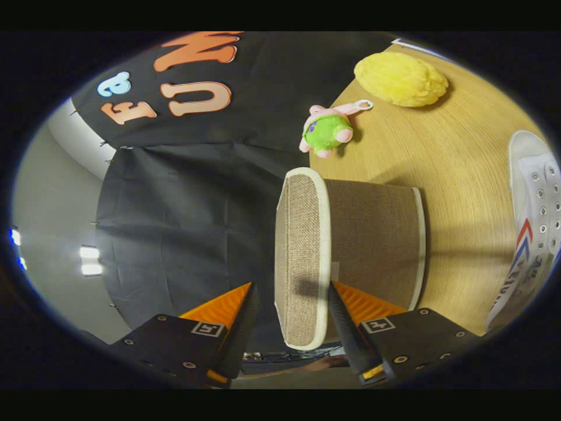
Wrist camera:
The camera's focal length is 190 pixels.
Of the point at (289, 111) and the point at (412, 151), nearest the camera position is the point at (412, 151).
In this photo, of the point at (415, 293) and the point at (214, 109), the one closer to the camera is the point at (415, 293).
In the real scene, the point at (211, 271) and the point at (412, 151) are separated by 97.6cm, point to point.
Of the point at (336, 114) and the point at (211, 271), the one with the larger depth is the point at (211, 271).
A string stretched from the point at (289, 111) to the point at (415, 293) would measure 86.0cm.
